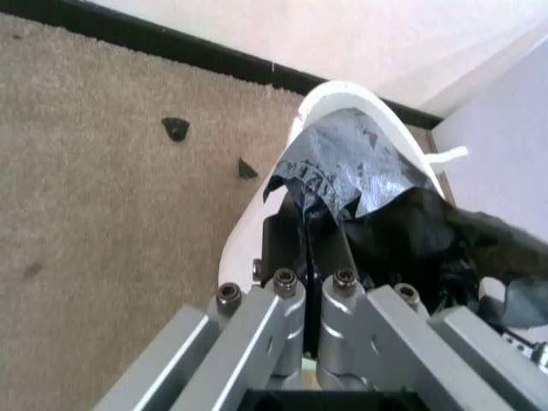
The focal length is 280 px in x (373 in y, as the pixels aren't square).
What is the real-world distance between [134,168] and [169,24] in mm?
212

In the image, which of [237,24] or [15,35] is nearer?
[15,35]

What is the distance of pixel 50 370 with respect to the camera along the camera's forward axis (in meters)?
0.33

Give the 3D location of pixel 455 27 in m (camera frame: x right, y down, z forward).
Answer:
(0.444, -0.332, 0.669)

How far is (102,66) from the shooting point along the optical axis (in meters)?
0.47

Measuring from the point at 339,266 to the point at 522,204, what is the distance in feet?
3.13

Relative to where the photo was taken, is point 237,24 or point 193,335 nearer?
point 193,335

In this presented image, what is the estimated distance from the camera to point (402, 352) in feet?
0.22

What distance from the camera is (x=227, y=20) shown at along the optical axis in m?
0.52

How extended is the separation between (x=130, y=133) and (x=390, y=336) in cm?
49.0

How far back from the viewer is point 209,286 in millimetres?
454

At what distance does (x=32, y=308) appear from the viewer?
1.095 feet

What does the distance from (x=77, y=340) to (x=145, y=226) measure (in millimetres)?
143

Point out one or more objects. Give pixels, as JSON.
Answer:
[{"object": "bag", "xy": [360, 171]}]

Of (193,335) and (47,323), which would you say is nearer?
(193,335)

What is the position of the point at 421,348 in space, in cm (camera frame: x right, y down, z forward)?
(3.4, 2.4, 6.4)

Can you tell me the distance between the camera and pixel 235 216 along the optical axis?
51.8 centimetres

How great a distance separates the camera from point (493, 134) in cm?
83.7
